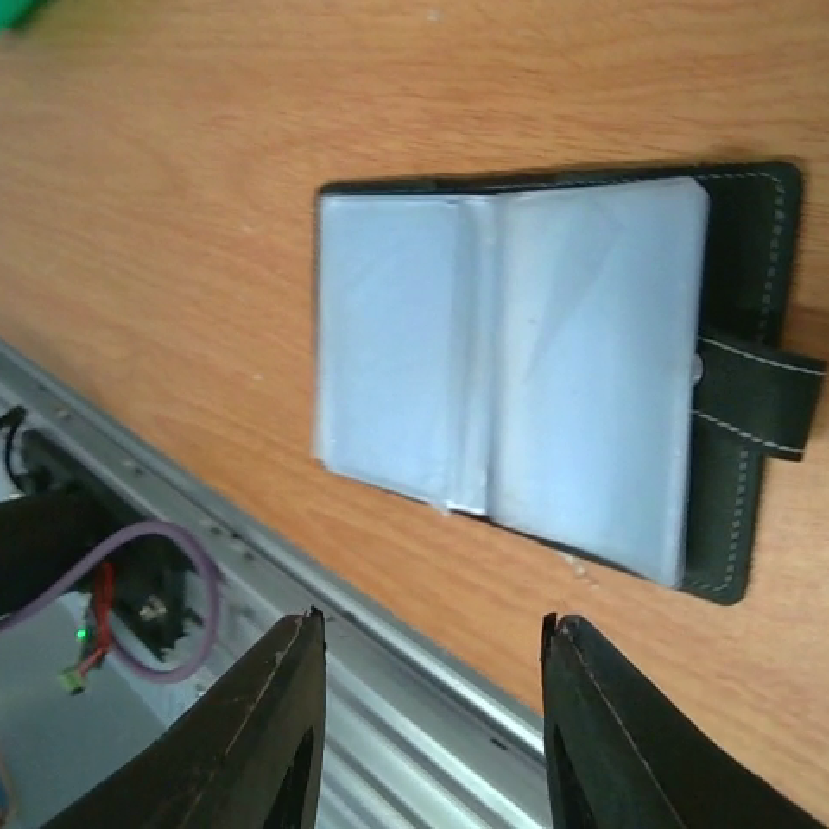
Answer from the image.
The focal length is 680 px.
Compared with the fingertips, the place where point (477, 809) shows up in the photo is lower.
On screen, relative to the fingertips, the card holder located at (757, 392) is higher.
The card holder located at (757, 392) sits 90 millimeters from the gripper's fingertips.
